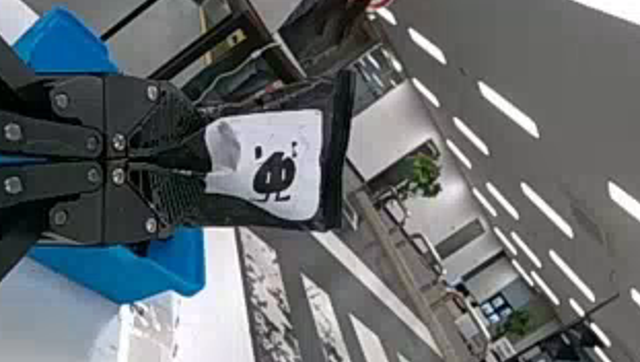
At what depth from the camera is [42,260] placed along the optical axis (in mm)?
388

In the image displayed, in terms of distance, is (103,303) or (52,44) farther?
(52,44)

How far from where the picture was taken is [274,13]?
1429 mm

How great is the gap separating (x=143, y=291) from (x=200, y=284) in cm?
5.0

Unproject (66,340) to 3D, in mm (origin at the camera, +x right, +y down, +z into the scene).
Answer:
(-201, 127, 373)

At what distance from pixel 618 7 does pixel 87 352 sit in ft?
10.281

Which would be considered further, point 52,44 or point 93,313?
point 52,44

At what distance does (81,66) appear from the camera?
569 mm

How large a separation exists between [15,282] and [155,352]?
5.74 inches

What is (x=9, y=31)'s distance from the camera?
1.874 ft

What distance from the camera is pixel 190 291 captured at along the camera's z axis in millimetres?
422

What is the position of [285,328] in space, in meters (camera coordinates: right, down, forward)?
(-0.196, 0.839, 2.615)

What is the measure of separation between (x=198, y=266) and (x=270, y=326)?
213.8 centimetres

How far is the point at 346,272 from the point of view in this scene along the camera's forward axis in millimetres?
4672

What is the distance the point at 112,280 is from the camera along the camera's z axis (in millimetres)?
409

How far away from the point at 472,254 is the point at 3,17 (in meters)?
8.415

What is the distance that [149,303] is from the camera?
19.08 inches

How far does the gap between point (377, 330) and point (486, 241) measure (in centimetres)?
457.7

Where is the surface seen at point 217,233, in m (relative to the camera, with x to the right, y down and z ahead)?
(-0.161, 0.082, 0.722)

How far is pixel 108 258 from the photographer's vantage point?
0.385m
